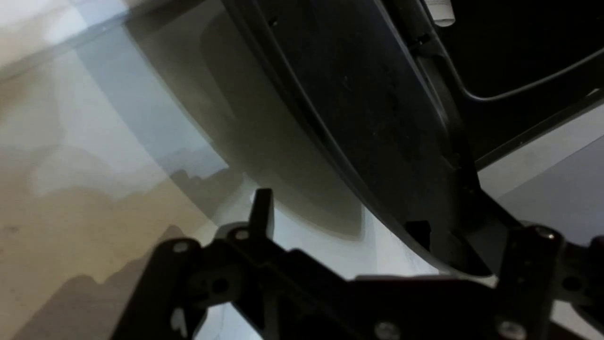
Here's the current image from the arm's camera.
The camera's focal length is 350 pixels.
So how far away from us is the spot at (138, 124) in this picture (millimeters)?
184 millimeters
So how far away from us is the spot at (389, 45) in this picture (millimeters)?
398 millimeters
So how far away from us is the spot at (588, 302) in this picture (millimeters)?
114 millimeters
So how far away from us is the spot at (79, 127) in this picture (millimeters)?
153 millimeters
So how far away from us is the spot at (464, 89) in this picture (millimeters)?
453 millimeters
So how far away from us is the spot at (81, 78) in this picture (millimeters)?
165 millimeters
